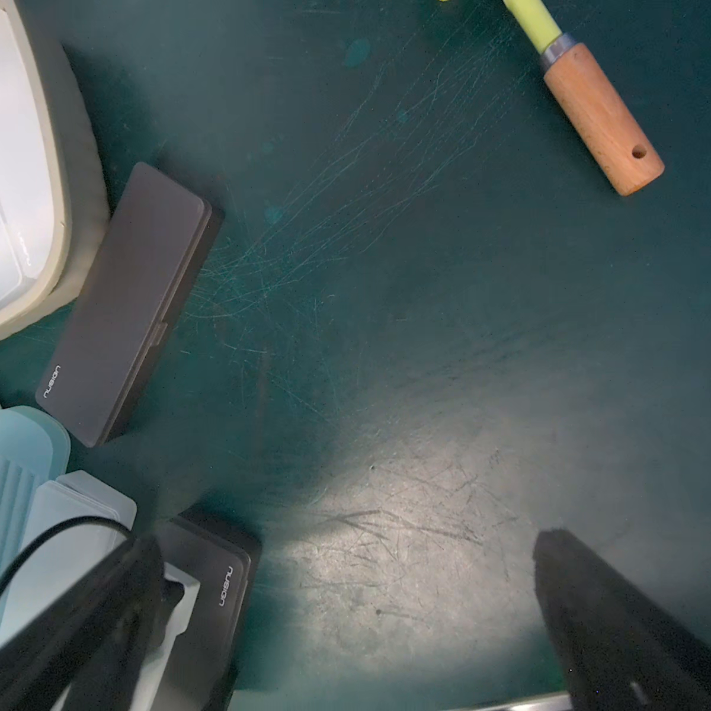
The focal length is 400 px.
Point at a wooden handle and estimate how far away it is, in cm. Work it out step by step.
Pixel: (598, 114)
Opposite edges: (560, 56), (645, 185)
Span in the image = √((645 - 560)² + (185 - 56)²) = 154 px
Physical span ≈ 8.0 cm
Distance from the camera = focal length · physical span / span in the image = 400 · 8.0 / 154 = 20.8 cm
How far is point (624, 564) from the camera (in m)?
0.237
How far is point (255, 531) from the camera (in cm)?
29.5
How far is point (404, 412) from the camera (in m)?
0.268
